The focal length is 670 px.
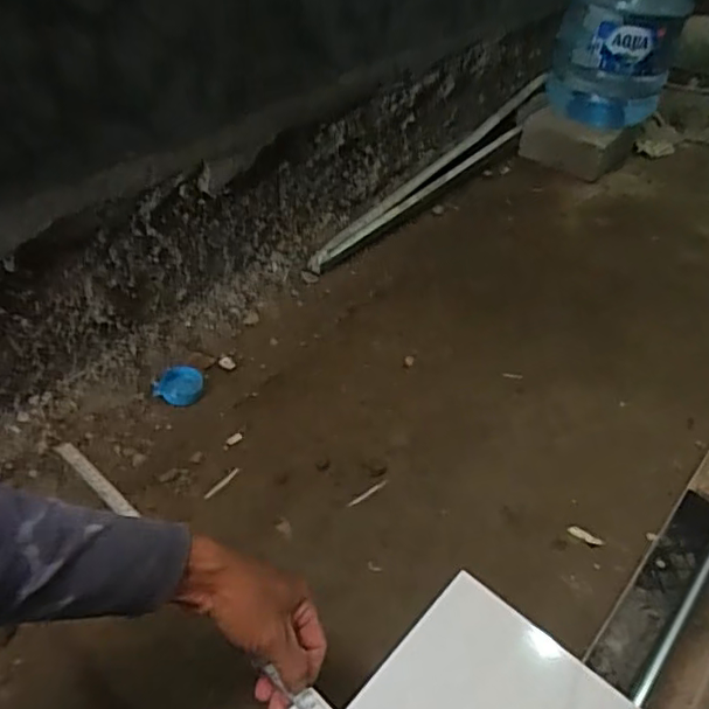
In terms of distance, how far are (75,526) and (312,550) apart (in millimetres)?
397

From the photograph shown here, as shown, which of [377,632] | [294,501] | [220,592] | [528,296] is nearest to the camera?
[220,592]

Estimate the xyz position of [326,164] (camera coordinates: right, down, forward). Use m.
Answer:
(-0.051, -0.352, 1.213)

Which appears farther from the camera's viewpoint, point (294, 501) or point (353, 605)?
point (294, 501)

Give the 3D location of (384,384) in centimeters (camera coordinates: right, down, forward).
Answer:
(4.8, 4.5, 103.2)

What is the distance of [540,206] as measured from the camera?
1538mm

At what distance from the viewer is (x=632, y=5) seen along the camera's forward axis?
4.950 ft

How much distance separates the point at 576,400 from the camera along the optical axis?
1.07 m

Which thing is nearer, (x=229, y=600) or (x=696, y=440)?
(x=229, y=600)

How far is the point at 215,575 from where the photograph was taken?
0.52 metres

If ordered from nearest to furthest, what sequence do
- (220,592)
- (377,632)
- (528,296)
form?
1. (220,592)
2. (377,632)
3. (528,296)

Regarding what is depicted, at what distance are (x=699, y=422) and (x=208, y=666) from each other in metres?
0.79

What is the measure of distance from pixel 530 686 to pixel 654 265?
3.370 ft

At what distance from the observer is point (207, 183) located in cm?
96.2

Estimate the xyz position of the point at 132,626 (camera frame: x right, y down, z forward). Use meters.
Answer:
(-0.233, 0.285, 0.724)

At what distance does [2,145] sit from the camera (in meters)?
0.68

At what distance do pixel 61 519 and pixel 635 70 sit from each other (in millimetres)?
1578

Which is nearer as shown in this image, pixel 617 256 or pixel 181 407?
pixel 181 407

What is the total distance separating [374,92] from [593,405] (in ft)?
2.27

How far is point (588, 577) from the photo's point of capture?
79.8 cm

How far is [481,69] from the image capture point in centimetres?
157.8

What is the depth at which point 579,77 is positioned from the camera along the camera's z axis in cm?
158.7

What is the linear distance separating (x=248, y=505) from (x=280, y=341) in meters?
0.31
